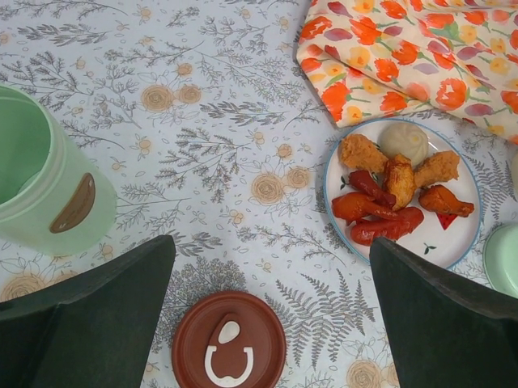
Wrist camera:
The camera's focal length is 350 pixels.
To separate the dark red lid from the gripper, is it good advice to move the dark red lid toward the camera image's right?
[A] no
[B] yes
[A]

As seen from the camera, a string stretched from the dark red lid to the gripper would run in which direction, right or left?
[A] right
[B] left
[A]

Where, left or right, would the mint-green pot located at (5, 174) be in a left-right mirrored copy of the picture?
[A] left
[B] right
[B]

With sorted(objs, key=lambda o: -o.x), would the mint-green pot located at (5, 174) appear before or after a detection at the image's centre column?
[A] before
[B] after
[B]

